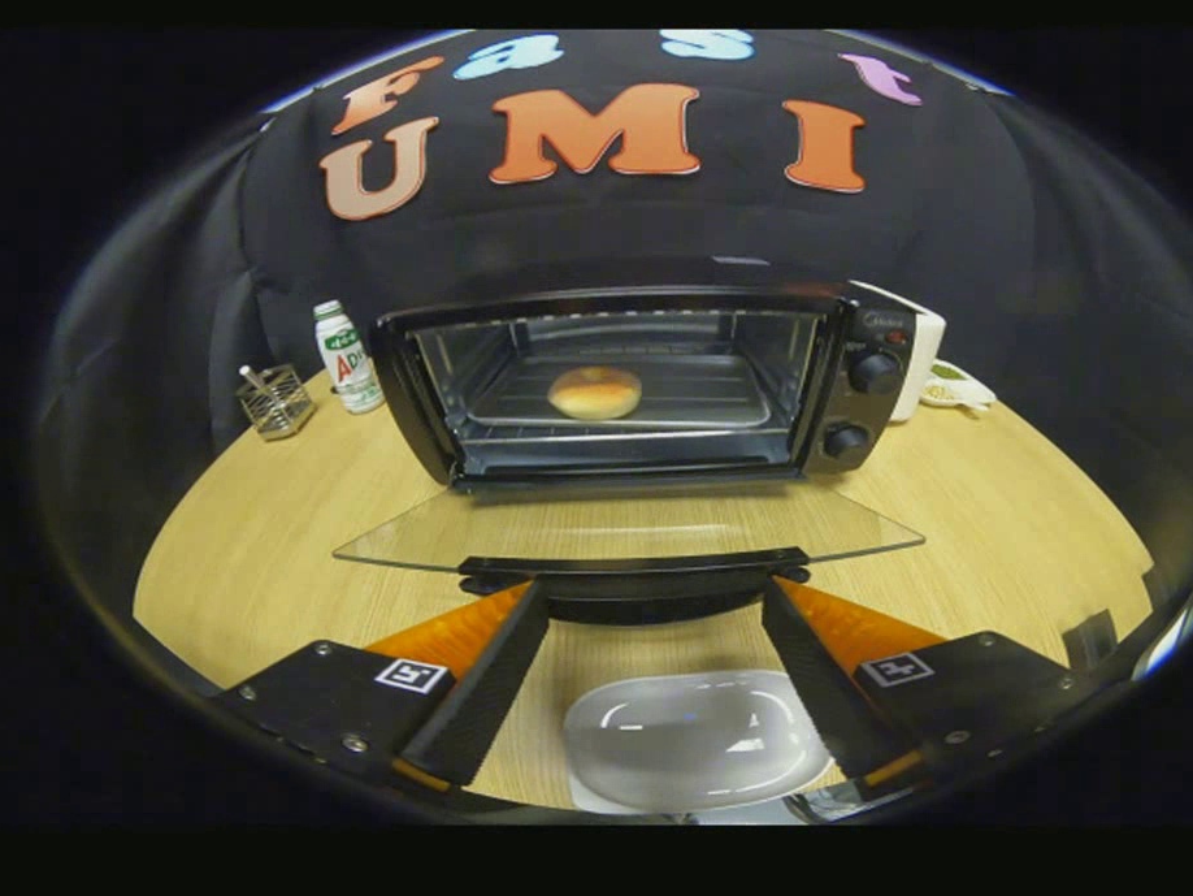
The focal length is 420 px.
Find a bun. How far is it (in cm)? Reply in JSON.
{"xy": [597, 394], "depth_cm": 33.9}
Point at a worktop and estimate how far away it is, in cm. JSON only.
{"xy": [304, 518], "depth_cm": 32.2}
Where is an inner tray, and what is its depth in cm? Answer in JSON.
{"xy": [720, 410], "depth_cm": 34.1}
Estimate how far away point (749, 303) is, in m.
0.241
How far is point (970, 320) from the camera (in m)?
0.764
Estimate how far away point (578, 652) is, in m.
0.230
